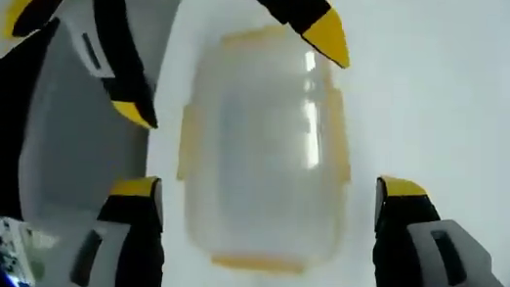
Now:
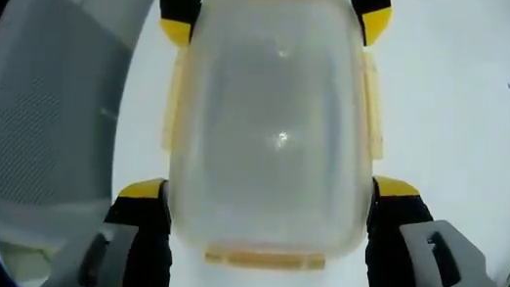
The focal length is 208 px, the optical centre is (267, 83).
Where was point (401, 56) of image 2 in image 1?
[380, 43]
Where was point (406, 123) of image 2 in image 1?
[392, 103]
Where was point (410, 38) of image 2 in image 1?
[389, 25]
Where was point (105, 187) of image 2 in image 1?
hidden
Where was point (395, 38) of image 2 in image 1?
[373, 29]
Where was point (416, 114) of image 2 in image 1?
[402, 93]
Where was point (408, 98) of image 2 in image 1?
[392, 80]
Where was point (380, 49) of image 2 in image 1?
[358, 42]
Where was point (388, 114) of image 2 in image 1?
[371, 97]
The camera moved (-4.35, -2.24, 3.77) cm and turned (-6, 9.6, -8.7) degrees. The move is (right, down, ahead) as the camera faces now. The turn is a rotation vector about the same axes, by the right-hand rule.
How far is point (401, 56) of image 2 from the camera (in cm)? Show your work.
Match in image 1: (380, 43)
Lens distortion: too large to triangulate
Depth by eye ≈ 19.2 cm
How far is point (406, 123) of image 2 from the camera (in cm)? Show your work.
Match in image 1: (392, 103)
Lens distortion: too large to triangulate
Depth by eye ≈ 16.7 cm
